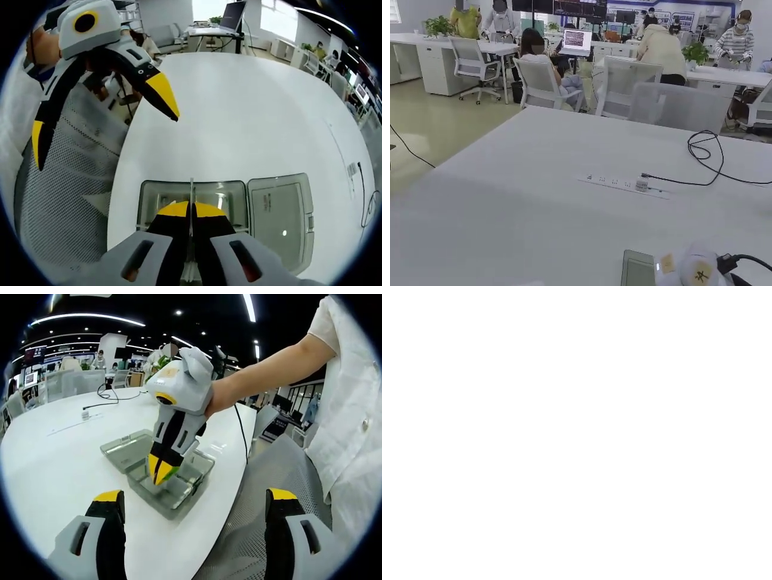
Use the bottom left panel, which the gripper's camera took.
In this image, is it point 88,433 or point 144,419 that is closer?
point 88,433

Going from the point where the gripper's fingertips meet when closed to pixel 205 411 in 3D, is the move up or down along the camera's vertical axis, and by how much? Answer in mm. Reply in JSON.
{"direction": "up", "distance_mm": 97}

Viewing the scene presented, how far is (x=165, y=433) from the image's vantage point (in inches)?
7.71

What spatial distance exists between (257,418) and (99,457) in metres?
1.471

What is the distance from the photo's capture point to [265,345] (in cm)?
296.4

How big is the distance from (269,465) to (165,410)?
10.89 inches

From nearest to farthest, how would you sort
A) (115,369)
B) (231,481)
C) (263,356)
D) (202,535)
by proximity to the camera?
(202,535)
(231,481)
(115,369)
(263,356)

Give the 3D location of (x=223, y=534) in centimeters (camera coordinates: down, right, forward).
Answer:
(18.3, 5.6, 17.8)

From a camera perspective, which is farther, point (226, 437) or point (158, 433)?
point (226, 437)

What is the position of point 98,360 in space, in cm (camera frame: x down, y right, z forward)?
(-219.0, -272.3, 231.9)

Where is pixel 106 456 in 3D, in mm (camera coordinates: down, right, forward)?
(45, -196, 234)

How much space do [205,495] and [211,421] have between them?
485 millimetres

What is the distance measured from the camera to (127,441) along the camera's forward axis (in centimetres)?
30.8

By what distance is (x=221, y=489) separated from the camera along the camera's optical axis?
0.273 meters

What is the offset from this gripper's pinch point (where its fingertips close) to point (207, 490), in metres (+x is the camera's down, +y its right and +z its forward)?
(0.063, 0.028, 0.147)

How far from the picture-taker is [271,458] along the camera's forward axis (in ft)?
0.941

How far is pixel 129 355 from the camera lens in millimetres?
2908

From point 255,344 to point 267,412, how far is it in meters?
3.895

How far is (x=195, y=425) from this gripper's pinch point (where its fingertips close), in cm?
9.7

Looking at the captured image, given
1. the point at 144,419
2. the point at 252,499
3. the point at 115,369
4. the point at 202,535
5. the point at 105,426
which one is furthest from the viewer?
the point at 115,369

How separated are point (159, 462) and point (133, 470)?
0.073 meters

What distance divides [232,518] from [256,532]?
73 mm

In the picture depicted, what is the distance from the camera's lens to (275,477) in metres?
0.223

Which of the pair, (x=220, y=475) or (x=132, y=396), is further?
(x=132, y=396)

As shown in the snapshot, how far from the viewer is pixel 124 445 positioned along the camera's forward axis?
0.293 meters

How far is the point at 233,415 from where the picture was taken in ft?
3.060

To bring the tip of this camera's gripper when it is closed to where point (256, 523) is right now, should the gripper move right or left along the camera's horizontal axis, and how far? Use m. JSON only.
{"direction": "right", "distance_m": 0.108}
